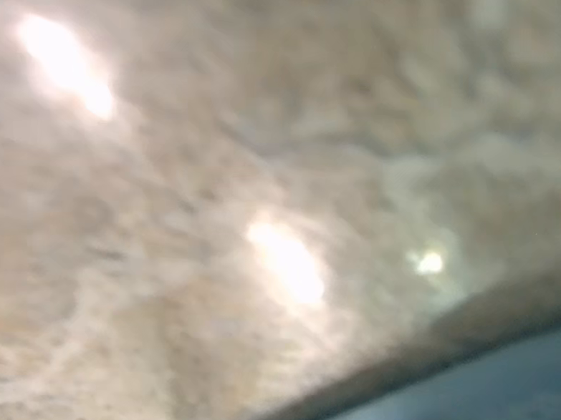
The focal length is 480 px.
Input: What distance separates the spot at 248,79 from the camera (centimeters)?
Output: Around 3.9 centimeters.
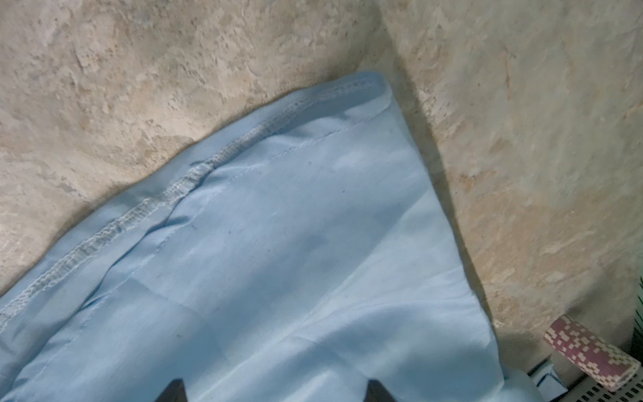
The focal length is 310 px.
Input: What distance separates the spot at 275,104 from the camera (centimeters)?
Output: Around 14.0 centimeters.
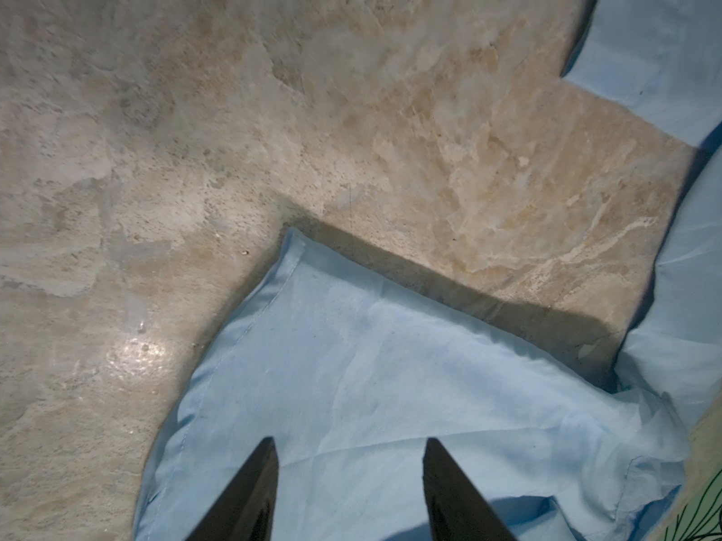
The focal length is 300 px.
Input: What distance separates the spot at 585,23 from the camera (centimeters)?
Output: Around 16.8 centimeters.
